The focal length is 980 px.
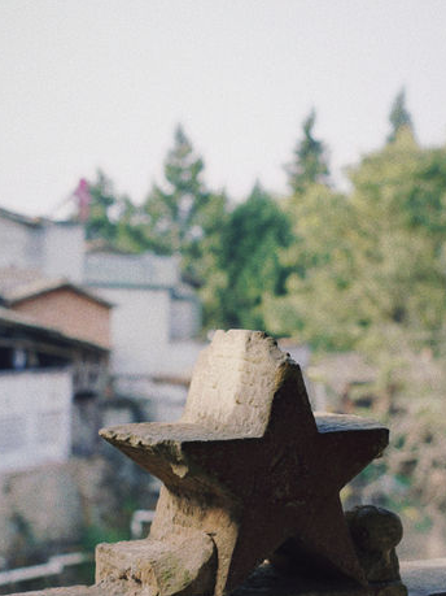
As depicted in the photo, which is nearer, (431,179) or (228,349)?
(228,349)

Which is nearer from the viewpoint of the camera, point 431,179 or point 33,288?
point 33,288

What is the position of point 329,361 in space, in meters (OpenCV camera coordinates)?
(2.51, 1.49, 22.87)

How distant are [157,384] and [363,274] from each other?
543 cm

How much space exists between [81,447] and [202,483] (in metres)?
17.9

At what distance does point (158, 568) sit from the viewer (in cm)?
146

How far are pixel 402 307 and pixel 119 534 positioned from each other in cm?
828

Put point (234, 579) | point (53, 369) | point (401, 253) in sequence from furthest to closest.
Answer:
point (401, 253)
point (53, 369)
point (234, 579)

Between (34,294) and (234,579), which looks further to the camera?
(34,294)

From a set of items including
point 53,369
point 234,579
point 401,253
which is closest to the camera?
point 234,579

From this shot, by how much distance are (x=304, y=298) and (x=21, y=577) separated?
10.9 metres

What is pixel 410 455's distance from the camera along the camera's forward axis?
18.8 meters

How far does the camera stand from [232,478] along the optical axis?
143 cm

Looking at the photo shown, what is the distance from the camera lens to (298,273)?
1164 inches

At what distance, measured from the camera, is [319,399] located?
74.7 feet

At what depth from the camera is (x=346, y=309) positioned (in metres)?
23.1

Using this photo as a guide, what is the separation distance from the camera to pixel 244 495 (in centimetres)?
144

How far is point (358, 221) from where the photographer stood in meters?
23.3

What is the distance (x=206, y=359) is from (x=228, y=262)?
96.2ft

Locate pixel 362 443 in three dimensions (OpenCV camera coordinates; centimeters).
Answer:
(22, 23, 152)

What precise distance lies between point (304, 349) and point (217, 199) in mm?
10314

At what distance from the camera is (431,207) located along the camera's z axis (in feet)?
73.9

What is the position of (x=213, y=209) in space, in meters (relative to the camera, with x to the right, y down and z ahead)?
(-0.31, -2.87, 32.53)
